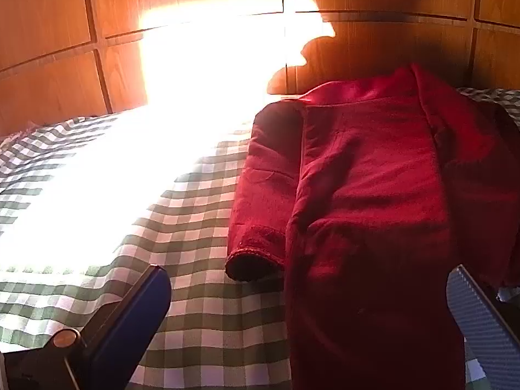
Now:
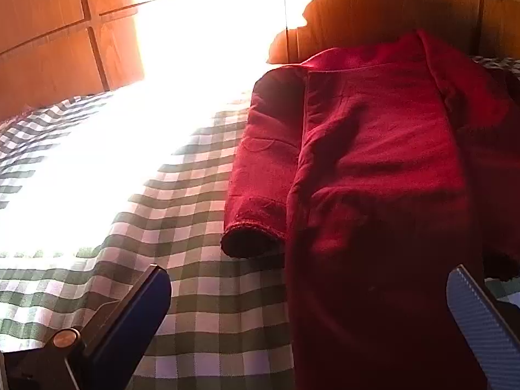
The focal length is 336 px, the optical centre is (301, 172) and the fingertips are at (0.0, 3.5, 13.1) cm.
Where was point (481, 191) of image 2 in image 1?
[463, 223]
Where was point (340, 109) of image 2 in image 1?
[335, 143]
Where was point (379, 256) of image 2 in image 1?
[368, 281]
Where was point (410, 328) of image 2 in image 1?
[395, 345]
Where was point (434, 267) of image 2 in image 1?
[420, 291]
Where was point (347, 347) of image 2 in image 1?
[339, 360]
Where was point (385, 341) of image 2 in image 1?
[372, 355]
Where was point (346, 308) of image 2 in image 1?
[338, 326]
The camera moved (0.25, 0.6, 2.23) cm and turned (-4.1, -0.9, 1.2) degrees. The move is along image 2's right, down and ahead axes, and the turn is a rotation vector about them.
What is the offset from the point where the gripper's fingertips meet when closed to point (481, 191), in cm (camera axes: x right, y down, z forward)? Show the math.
Same point in image 1: (463, 223)
Lens distortion: too large to triangulate
Depth: about 20.2 cm
Right of the camera: about 12.0 cm
Down from the camera: about 1.3 cm
Offset = (right, down, depth) - fingertips = (12.0, 1.3, 20.2) - (0.0, 3.5, 13.1) = (12.0, -2.2, 7.1) cm
If I closed now, would that point be between the fingertips? no
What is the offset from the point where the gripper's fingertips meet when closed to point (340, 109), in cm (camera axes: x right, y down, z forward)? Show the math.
Same point in image 1: (335, 143)
Lens distortion: small
With the camera's turn undone = (335, 143) rotated by (4.1, 0.9, -1.2) degrees = (340, 118)
Shift in y = 118 - 109 = 9 px, too small to triangulate
Depth: about 31.2 cm
Right of the camera = (x - centre x) * depth / focal length = (340 - 301) * 31.2 / 336 = 3.6 cm
Down from the camera = (y - centre y) * depth / focal length = (109 - 172) * 31.2 / 336 = -5.8 cm
Offset = (right, down, depth) - fingertips = (3.6, -5.8, 31.2) - (0.0, 3.5, 13.1) = (3.6, -9.3, 18.1) cm
If I closed now, would that point be between the fingertips? no
